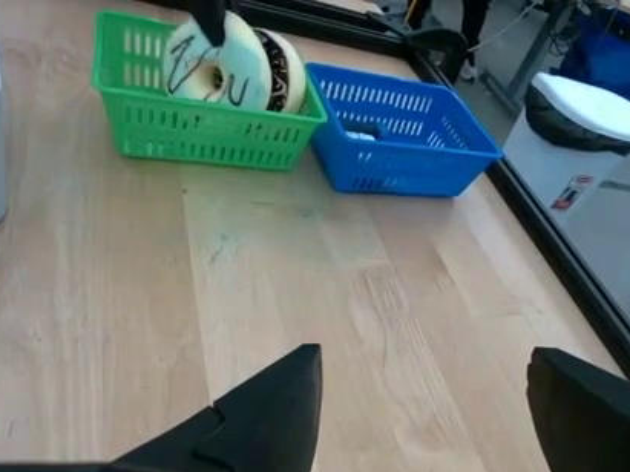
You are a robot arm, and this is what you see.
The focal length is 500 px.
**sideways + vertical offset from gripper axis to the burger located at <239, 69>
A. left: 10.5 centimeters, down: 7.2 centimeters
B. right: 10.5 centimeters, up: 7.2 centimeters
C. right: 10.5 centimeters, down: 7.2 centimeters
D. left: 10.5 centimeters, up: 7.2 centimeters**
D. left: 10.5 centimeters, up: 7.2 centimeters

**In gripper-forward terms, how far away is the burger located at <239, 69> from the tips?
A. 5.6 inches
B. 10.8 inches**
B. 10.8 inches

